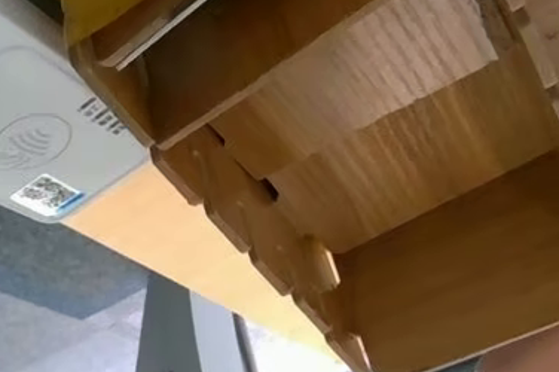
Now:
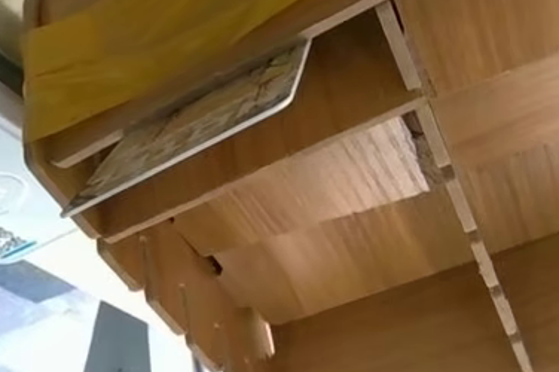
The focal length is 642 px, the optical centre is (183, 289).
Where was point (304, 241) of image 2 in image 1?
[360, 148]
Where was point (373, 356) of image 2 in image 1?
[448, 268]
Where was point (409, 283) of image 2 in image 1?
[478, 188]
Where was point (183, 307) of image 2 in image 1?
[244, 225]
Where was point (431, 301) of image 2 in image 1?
[505, 201]
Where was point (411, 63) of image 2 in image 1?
out of view
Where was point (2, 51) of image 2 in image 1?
out of view
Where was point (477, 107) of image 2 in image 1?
out of view
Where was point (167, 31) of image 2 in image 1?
out of view
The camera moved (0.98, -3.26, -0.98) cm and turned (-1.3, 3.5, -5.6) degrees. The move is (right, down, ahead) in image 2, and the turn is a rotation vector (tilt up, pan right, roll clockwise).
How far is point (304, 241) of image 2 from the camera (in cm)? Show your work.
In image 1: (360, 148)
Lens distortion: small
With the camera's turn undone = (360, 148) rotated by (1.3, -3.5, 5.6) degrees = (333, 151)
Parallax in y = 151 - 241 = -90 px
Pixels from centre = 151 - 289 = -138 px
Depth = (focal length * move down - pixels from centre * move ahead) / parallax = (642 * (-3.26) - (-138) * (-0.98)) / (-90) = (-2092.92 - 135.24) / (-90) = -2228.16 / (-90) = 24.8 cm
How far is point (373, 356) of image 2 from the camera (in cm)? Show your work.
In image 1: (448, 268)
Lens distortion: small
With the camera's turn undone = (448, 268) rotated by (1.3, -3.5, 5.6) degrees = (405, 278)
Parallax in y = 278 - 356 = -78 px
Pixels from centre = 278 - 289 = -11 px
Depth = (focal length * move down - pixels from centre * move ahead) / parallax = (642 * (-3.26) - (-11) * (-0.98)) / (-78) = (-2092.92 - 10.78) / (-78) = -2103.7 / (-78) = 27.0 cm
